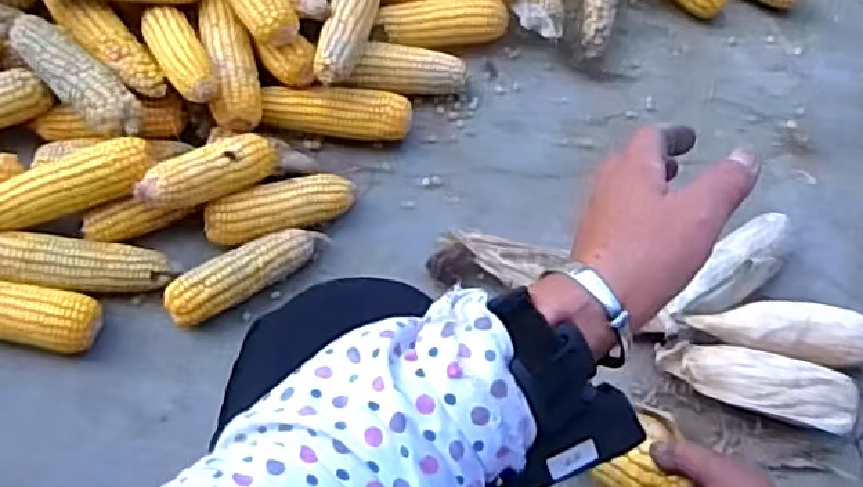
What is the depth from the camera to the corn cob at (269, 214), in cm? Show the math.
Edges: (203, 228), (355, 188)
True size across the line of sight ≈ 16.2 cm
Size in pixels = √((355 - 203)² + (228 - 188)²) = 157 px
Focal length ≈ 790 px
Depth = focal length · true size / size in pixels = 790 · 16.2 / 157 = 81.5 cm
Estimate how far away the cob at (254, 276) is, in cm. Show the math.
Edges: (165, 310), (321, 233)
True size across the line of sight ≈ 17.6 cm
Size in pixels = √((321 - 165)² + (310 - 233)²) = 174 px
Depth = focal length · true size / size in pixels = 790 · 17.6 / 174 = 79.9 cm
